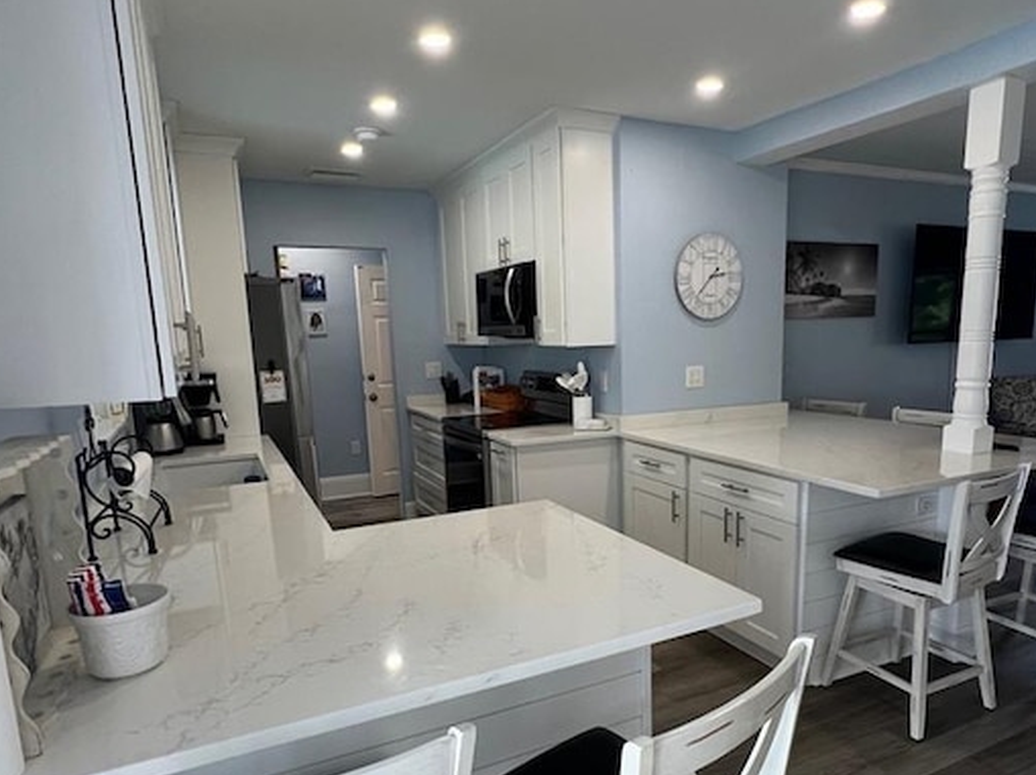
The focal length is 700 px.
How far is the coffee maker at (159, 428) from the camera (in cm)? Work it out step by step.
Endpoints: (154, 401), (163, 457)
Actual size ~ 27.5 cm
Apparent size = sqrt((163 - 154)**2 + (457 - 401)**2) = 57 px
Distance from the camera = focal length * actual size / apparent size = 700 * 27.5 / 57 = 337.7 cm
